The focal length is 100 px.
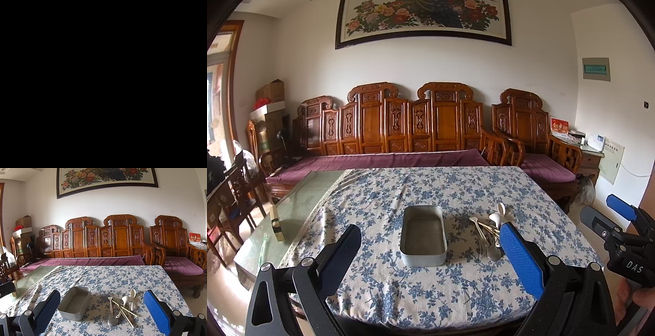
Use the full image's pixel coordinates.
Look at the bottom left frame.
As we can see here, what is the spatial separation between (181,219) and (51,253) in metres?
2.50

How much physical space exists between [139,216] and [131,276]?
3.774 ft

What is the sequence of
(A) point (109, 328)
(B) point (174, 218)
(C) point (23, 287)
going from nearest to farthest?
(A) point (109, 328)
(C) point (23, 287)
(B) point (174, 218)

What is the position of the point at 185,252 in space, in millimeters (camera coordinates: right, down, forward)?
(1352, -27, 1314)

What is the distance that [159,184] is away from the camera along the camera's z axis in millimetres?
1289

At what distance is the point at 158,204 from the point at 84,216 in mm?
1264

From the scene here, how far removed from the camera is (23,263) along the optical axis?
1.56m

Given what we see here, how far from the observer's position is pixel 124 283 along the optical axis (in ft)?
2.21

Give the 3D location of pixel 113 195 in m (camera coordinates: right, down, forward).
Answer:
(0.167, -0.936, 1.518)

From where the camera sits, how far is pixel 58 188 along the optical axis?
162.2 cm

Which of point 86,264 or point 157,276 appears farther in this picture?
point 86,264

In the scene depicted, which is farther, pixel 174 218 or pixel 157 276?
pixel 174 218

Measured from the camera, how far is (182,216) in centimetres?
132.0

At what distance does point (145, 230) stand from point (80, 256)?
1144mm

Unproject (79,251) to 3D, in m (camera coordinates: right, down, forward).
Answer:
(-0.411, -0.018, 1.727)

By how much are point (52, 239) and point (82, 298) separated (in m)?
1.66

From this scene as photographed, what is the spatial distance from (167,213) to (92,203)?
4.153 feet

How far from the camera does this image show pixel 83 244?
170.4 centimetres

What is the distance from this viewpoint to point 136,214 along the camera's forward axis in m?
1.52

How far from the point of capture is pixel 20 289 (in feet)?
2.02

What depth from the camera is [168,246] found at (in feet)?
4.60

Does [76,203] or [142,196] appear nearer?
[142,196]

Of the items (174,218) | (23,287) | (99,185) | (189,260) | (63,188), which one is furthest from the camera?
(63,188)
